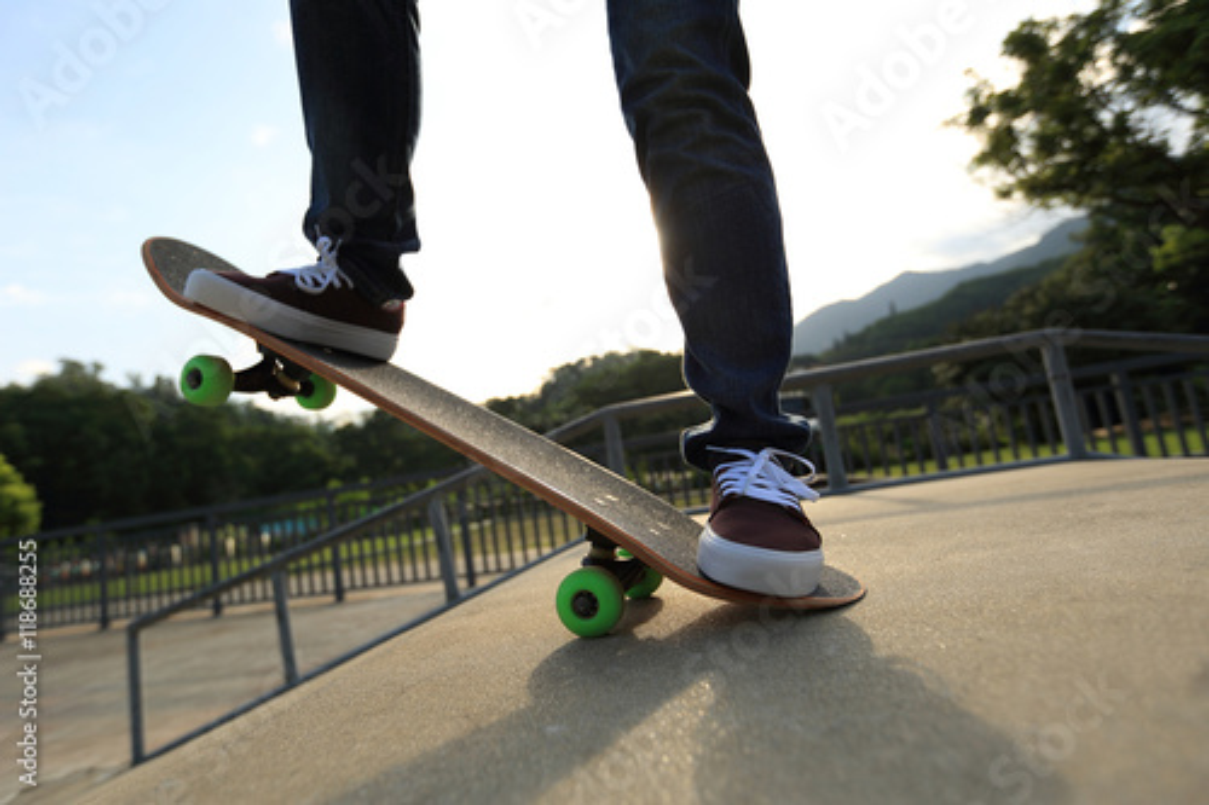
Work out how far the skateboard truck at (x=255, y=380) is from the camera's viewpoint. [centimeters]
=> Roughly 95.8 centimeters.
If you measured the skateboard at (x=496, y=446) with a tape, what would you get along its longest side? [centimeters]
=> 78.2 centimeters, roughly.
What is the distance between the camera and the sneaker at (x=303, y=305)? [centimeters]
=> I'd estimate 88.5 centimeters.
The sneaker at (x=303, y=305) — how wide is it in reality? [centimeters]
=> 11.8 centimeters or so.
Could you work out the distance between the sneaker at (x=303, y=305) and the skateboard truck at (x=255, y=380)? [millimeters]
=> Approximately 140 millimeters.
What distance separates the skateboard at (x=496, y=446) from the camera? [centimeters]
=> 78.1 centimeters from the camera.
